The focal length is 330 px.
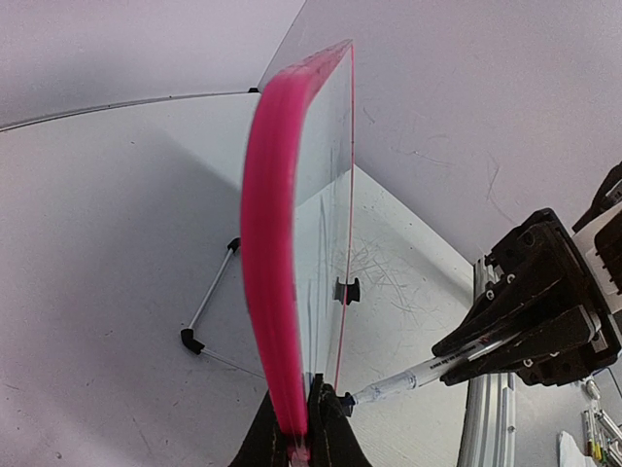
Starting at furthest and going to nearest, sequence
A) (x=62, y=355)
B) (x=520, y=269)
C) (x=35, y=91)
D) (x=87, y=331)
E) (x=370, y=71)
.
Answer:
1. (x=370, y=71)
2. (x=35, y=91)
3. (x=87, y=331)
4. (x=62, y=355)
5. (x=520, y=269)

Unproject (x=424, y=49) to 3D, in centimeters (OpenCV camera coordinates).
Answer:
(27.5, -40.4, 64.2)

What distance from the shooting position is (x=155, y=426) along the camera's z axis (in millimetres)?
205

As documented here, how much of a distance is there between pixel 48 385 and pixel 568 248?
35.6cm

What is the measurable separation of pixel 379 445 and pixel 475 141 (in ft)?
2.120

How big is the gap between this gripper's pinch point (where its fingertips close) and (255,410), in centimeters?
20.0

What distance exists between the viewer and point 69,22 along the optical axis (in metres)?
0.316

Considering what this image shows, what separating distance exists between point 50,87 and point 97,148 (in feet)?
0.465

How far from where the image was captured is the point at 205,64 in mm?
623

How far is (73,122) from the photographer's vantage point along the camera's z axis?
1.264ft

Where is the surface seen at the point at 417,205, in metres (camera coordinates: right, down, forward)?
(0.280, -0.053, 0.777)

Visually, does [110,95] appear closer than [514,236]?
No

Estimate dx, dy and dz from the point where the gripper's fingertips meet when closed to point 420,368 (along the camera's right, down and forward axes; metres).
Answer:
(0.051, 0.010, 0.036)

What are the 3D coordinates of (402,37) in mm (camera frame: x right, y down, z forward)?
(230, -436, 652)

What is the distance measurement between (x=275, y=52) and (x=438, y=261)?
66.0 cm

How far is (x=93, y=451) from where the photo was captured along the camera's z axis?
0.541 feet

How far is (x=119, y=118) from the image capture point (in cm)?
44.7

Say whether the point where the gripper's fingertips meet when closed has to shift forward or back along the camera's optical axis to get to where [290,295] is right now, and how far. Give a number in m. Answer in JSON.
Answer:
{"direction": "back", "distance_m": 0.048}

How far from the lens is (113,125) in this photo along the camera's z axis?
42.7cm

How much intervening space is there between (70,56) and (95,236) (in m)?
0.296

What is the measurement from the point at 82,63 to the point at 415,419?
66.7cm

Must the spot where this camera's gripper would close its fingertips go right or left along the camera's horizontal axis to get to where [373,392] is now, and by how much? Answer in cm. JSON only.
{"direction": "right", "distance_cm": 2.9}

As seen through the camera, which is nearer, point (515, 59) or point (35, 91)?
point (35, 91)

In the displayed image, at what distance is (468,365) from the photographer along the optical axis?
0.425 ft

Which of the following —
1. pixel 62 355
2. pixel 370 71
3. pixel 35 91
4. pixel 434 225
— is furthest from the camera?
pixel 434 225

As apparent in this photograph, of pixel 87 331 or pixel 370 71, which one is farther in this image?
pixel 370 71

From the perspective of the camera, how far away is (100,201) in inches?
12.78
